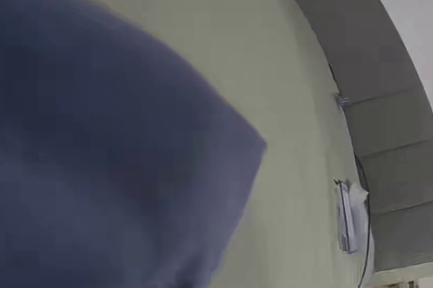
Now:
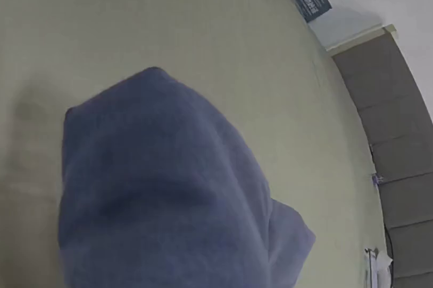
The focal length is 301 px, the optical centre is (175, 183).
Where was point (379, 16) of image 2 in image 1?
out of view
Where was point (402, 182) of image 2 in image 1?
[371, 104]
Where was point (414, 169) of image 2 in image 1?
[383, 88]
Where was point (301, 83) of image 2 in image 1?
out of view
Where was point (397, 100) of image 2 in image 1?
[357, 14]
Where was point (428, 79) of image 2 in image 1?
[389, 4]
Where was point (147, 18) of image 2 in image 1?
out of view
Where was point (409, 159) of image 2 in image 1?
[377, 77]
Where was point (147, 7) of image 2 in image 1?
out of view
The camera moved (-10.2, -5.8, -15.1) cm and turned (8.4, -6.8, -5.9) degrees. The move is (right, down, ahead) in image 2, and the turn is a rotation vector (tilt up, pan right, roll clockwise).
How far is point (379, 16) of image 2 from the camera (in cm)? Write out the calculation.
In image 1: out of view, so can't triangulate
Estimated depth: about 97.9 cm
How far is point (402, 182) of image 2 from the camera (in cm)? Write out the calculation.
In image 1: (371, 104)
Lens distortion: too large to triangulate
Estimated depth: about 83.0 cm
